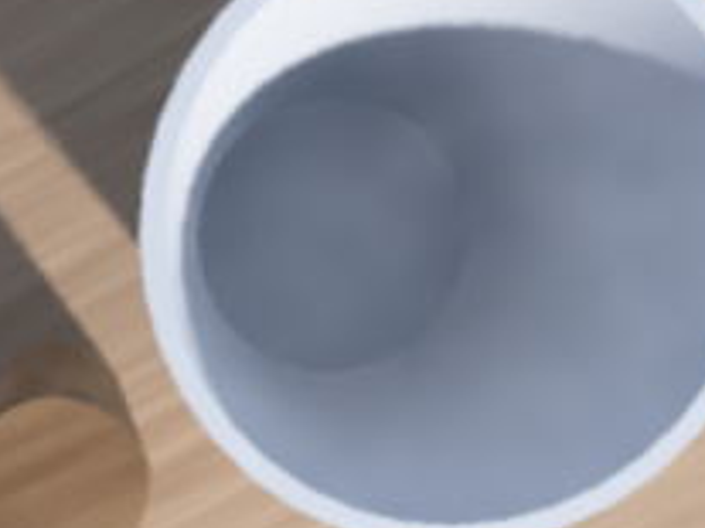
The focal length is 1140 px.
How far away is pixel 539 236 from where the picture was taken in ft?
0.665

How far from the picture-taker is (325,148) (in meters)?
0.218

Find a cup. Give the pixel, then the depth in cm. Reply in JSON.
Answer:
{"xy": [461, 219], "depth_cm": 22.4}

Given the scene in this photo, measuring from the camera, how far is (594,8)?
0.165 meters

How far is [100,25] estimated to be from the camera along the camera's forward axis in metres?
0.211

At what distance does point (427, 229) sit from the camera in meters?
0.223

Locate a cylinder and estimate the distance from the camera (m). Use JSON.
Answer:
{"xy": [56, 468], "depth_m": 0.138}
